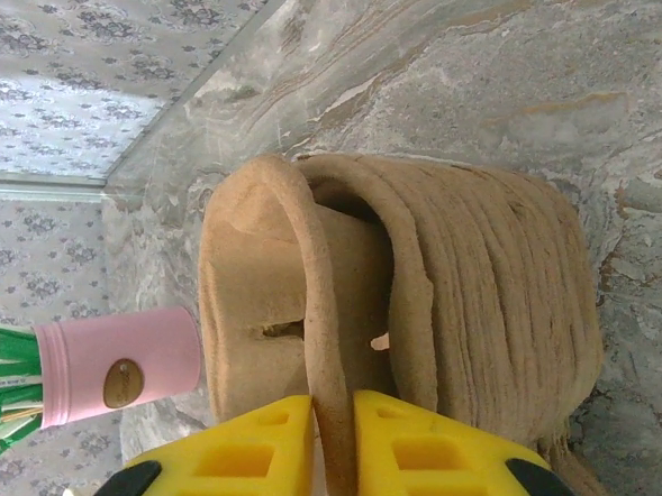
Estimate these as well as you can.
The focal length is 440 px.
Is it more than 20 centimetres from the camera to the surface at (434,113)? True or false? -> true
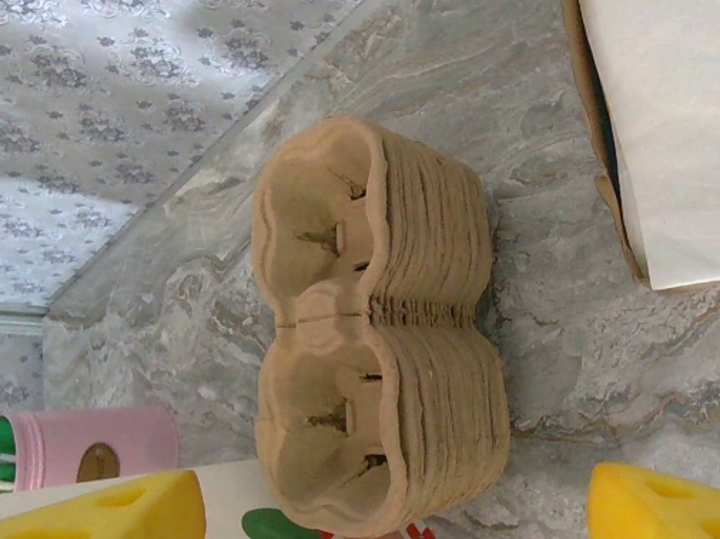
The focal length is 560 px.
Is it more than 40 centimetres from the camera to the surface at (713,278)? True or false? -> false
